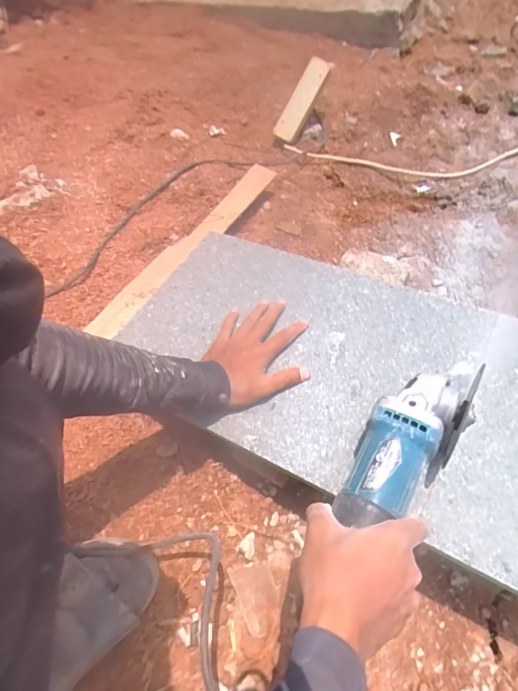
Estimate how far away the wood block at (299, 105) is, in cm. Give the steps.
Endpoints: (324, 60), (281, 141)
Physical span ≈ 21.6 cm
Span in pixels = √((324 - 281)² + (141 - 60)²) = 92 px
Focal length ≈ 430 px
Depth = focal length · physical span / span in pixels = 430 · 21.6 / 92 = 101.0 cm
